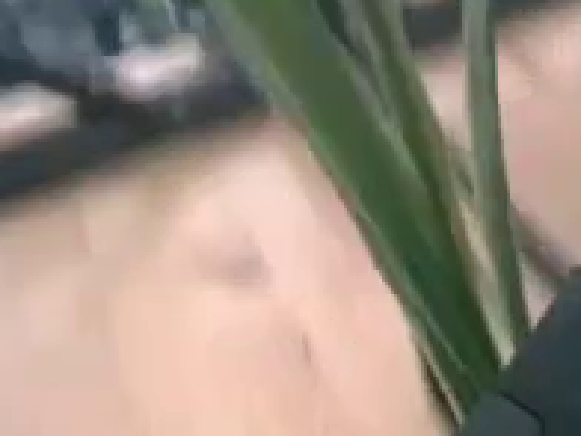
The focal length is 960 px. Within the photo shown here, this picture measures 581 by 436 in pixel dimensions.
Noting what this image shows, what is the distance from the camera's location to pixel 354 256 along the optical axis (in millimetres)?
587

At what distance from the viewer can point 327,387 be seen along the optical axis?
50.3 cm

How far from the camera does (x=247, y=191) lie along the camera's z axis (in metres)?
0.682

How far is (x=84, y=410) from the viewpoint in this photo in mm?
548

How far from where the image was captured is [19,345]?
2.016ft

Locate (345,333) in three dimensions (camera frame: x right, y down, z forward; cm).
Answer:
(3.1, 6.2, 53.3)

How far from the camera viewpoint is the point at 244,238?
24.98 inches

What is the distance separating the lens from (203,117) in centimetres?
78.7

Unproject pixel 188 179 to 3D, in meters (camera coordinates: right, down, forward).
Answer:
(-0.067, -0.028, 0.721)

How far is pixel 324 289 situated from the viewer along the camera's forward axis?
1.871ft

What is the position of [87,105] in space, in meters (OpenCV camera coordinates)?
(-0.142, -0.084, 0.762)

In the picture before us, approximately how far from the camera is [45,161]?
775 mm

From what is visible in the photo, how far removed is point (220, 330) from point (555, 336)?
49.0 centimetres
